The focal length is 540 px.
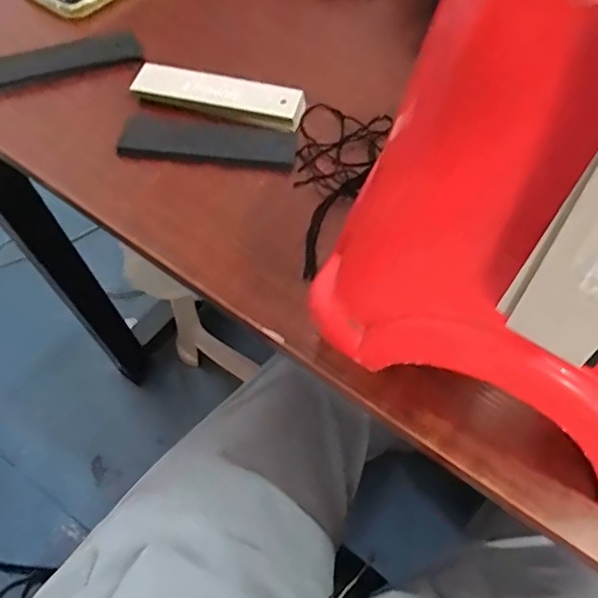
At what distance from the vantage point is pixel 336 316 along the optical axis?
32.4 cm

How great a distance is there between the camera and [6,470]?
1090 millimetres

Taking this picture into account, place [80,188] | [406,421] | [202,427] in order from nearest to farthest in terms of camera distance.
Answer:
[406,421] < [80,188] < [202,427]

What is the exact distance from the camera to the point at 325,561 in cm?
44.9

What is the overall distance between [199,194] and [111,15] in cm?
24.9

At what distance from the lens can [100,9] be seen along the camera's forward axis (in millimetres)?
510

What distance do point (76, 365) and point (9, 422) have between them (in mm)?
167

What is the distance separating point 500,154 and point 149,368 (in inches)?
38.21

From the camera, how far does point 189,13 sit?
0.585 meters

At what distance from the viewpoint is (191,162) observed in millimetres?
403

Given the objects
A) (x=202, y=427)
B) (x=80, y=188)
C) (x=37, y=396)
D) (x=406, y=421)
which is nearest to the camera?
(x=406, y=421)

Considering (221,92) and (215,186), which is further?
(221,92)

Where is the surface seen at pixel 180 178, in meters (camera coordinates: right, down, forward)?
(-0.082, -0.084, 0.396)

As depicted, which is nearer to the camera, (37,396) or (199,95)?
(199,95)

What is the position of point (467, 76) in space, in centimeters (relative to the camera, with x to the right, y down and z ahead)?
(6.3, -8.3, 20.3)

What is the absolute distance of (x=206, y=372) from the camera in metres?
1.102

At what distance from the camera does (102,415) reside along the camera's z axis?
1.100 m

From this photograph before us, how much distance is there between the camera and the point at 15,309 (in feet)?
3.874

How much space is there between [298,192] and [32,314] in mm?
942

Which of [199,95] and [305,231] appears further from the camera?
[199,95]

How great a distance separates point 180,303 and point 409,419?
31.93 inches

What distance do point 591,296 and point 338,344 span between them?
0.547 feet

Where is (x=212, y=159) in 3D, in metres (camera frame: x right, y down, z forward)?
(-0.061, -0.099, 0.400)
